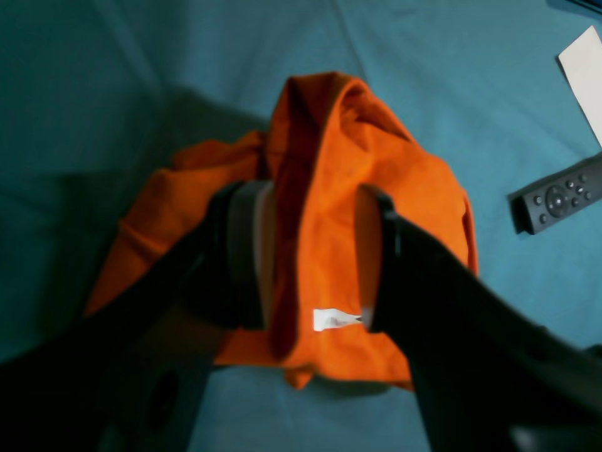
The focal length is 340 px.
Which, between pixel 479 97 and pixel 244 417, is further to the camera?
pixel 479 97

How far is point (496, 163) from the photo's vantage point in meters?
0.298

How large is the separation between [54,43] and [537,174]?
381 mm

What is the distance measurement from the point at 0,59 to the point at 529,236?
0.400 meters

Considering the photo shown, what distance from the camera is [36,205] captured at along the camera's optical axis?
0.580ft

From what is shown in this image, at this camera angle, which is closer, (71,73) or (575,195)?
(71,73)

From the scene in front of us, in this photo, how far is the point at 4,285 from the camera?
6.75 inches

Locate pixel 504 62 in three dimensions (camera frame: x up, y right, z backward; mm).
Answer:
(148, 184, -304)

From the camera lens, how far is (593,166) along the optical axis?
330 millimetres

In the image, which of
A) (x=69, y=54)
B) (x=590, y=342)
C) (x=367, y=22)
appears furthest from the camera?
(x=590, y=342)

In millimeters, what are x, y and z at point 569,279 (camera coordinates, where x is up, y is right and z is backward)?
(-54, 269, -334)

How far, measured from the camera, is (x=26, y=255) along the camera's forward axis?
0.175 meters

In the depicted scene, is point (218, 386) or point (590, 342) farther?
point (590, 342)

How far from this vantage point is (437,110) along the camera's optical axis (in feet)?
0.900

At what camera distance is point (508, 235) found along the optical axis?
304mm

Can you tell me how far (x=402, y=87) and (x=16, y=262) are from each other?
10.50 inches

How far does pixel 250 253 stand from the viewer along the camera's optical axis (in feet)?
0.268

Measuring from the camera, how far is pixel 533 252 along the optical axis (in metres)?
0.316

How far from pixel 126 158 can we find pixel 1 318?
99mm

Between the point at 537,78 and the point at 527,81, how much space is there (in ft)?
0.050

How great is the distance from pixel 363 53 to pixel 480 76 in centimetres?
11.8

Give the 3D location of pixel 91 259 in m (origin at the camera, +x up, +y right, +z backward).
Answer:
(-0.018, -0.111, -0.185)

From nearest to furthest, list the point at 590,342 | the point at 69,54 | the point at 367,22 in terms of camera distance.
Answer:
1. the point at 69,54
2. the point at 367,22
3. the point at 590,342
